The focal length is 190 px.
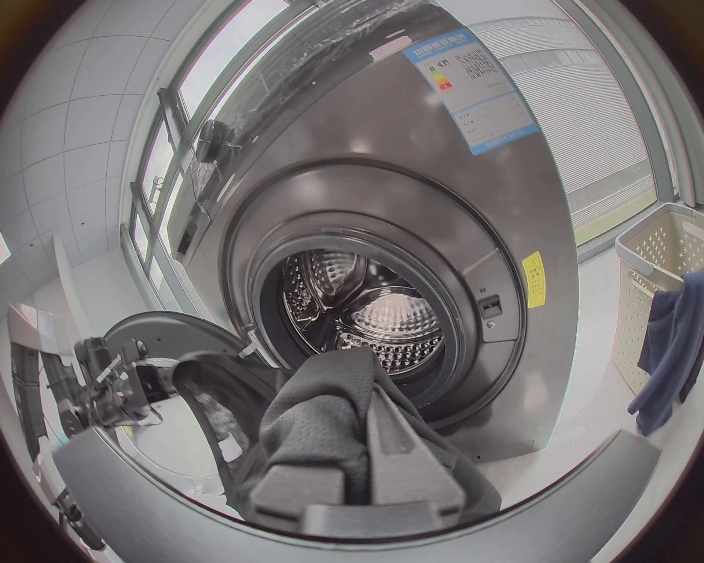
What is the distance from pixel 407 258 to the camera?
177mm

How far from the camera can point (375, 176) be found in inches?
6.14

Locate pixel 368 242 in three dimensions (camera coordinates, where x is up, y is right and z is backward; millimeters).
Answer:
(37, 16, -183)

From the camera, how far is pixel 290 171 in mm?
177

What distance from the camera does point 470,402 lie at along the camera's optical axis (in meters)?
0.22

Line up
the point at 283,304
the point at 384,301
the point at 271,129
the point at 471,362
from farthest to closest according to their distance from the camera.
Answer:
the point at 384,301, the point at 283,304, the point at 471,362, the point at 271,129

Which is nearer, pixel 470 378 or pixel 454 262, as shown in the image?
pixel 454 262

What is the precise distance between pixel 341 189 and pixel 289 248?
93 millimetres

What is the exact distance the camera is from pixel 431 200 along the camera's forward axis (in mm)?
148

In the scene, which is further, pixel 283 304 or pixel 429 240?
pixel 283 304

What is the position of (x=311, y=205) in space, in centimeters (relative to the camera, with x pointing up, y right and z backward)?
(8.0, -4.4, -19.3)

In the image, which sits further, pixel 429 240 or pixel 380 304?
pixel 380 304

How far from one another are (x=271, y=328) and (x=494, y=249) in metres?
0.34

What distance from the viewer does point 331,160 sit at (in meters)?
0.16

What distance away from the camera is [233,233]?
0.25 m

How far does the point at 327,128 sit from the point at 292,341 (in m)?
0.36

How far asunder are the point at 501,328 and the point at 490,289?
0.164 feet

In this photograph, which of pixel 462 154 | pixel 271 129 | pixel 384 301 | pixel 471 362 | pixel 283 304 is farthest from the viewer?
pixel 384 301

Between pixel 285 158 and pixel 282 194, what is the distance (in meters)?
0.04

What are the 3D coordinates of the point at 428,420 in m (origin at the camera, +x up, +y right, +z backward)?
(-0.245, 0.132, -0.270)

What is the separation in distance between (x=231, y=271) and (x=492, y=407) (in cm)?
46.4

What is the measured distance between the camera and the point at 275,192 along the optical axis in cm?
19.7

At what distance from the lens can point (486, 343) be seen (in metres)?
0.18
